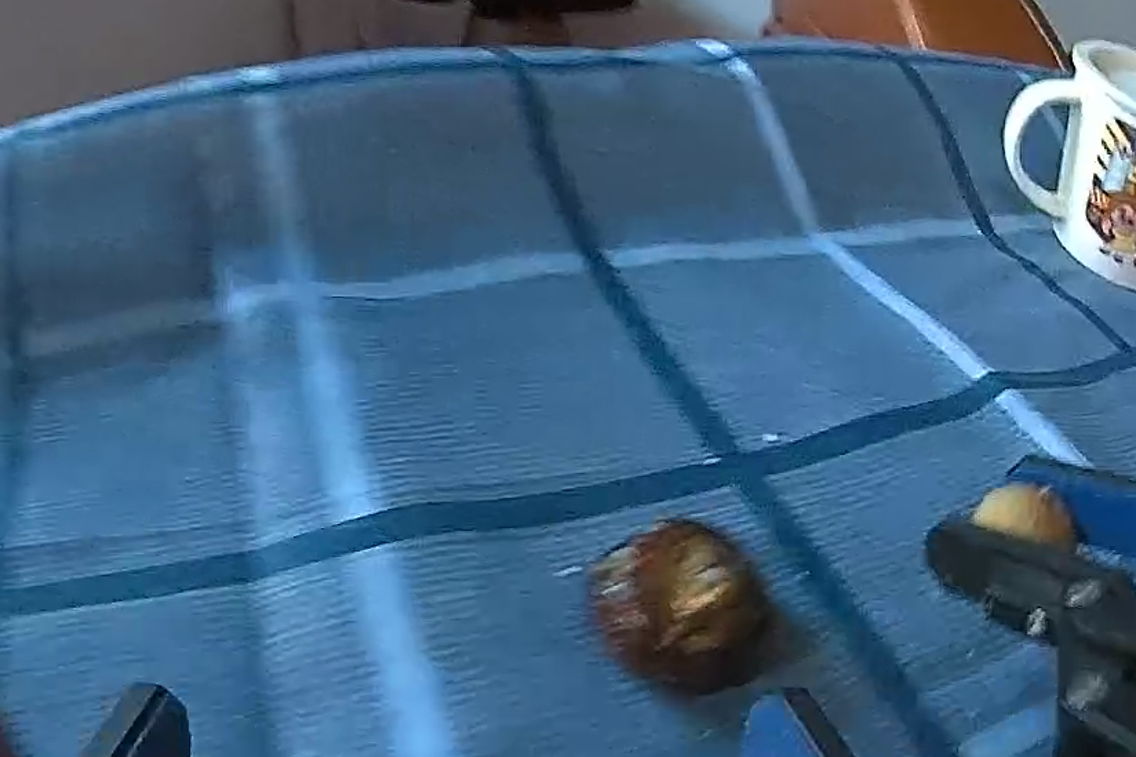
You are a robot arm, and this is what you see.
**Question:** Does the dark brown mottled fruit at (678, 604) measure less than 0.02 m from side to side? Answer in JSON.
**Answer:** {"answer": false}

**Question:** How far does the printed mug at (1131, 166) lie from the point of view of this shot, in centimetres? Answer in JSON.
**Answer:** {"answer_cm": 26.7}

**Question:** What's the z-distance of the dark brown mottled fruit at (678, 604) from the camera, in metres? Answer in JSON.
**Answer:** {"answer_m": 0.167}

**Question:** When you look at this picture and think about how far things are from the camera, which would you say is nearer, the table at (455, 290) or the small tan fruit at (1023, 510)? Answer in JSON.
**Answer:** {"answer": "small tan fruit"}

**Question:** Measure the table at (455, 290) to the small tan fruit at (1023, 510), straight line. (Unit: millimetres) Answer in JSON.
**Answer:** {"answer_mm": 190}

